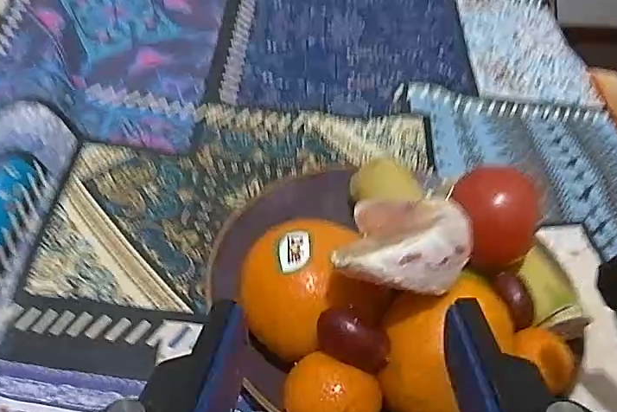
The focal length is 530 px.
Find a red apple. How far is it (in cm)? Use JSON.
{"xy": [499, 199], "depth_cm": 23.1}
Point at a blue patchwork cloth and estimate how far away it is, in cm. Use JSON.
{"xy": [110, 31], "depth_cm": 38.6}
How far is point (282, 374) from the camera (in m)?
0.214
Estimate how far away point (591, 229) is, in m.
0.324
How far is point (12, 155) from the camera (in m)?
0.262
